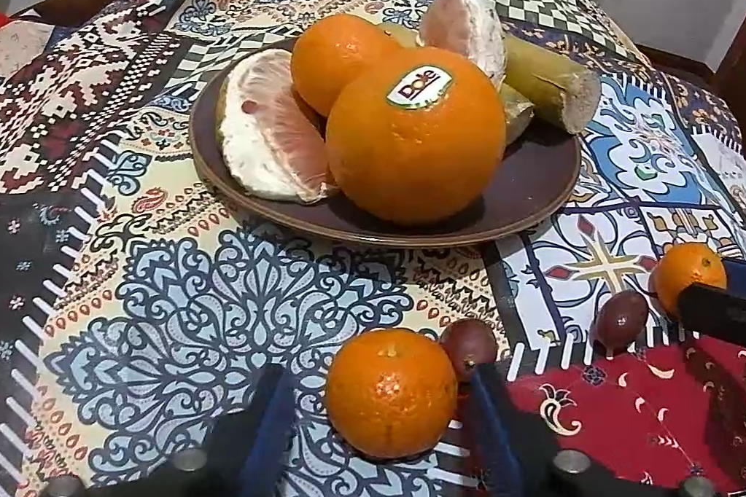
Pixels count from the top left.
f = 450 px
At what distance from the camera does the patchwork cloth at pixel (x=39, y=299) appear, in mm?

130 mm.

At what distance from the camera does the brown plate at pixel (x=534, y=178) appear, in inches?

About 7.8 in.

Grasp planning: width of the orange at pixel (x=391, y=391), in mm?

About 36 mm across.

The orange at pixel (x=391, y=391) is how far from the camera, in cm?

Estimated at 11.0 cm.

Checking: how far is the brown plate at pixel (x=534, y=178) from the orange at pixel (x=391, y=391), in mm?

Close to 132 mm.

